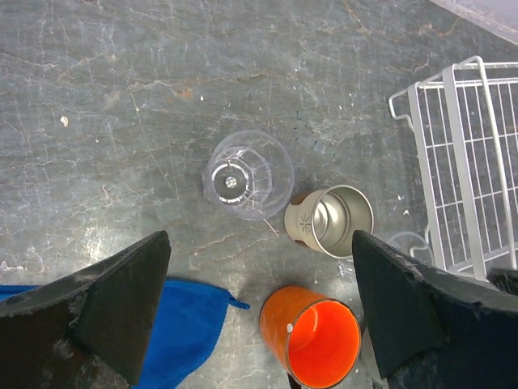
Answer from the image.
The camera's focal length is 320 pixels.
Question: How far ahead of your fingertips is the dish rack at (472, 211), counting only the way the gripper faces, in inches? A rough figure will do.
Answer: 5

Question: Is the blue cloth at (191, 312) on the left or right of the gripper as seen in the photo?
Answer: left

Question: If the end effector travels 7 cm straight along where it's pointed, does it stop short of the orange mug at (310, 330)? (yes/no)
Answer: no

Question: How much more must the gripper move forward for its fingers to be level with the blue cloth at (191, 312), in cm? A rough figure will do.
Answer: 4

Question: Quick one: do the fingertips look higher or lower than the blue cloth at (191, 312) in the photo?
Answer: higher

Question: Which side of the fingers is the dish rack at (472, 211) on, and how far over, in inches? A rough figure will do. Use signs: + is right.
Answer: 10

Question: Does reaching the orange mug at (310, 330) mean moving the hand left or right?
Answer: right

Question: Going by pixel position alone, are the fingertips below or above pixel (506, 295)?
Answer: above

